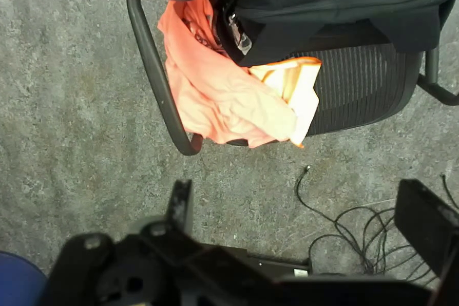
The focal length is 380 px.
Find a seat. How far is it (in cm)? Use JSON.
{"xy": [368, 77], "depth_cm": 89.2}
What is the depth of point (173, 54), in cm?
82.9
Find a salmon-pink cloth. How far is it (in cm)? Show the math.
Location: (231, 108)
Edge pixels: (161, 16), (258, 145)
Size in the image = √((258 - 161)² + (145 - 16)²) = 161 px
Real size ≈ 39.4 cm
Distance = focal length × real size / size in the image = 380 × 39.4 / 161 = 93.0 cm
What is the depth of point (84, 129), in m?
1.578
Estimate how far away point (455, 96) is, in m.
0.745
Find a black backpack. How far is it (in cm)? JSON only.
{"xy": [307, 5], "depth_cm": 43.6}
